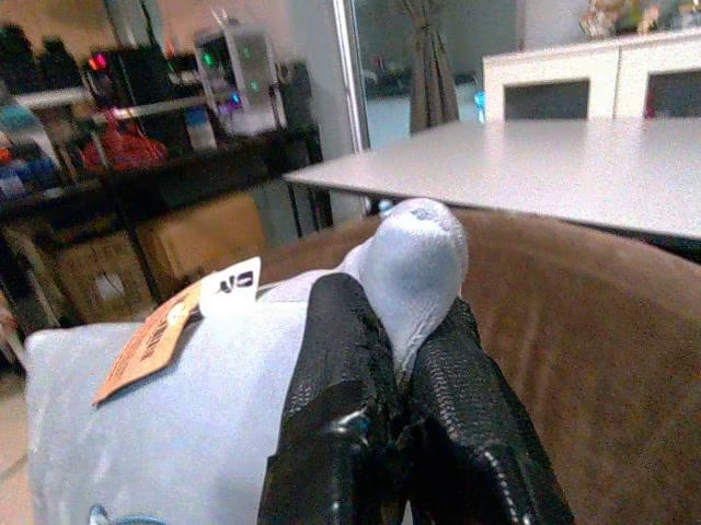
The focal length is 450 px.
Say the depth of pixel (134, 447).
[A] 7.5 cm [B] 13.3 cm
[B] 13.3 cm

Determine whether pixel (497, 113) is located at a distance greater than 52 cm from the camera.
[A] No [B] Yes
[B] Yes

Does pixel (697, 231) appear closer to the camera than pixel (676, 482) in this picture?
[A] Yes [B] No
[B] No

